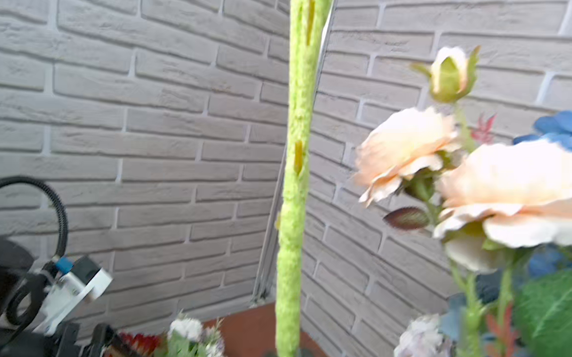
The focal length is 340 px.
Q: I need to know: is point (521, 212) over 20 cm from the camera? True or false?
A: False
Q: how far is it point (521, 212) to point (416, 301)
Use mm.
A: 550 mm
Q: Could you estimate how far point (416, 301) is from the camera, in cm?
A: 64 cm
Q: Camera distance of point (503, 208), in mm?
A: 148 mm
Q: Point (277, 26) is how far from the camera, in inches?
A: 29 in
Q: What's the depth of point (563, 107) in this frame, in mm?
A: 470 mm
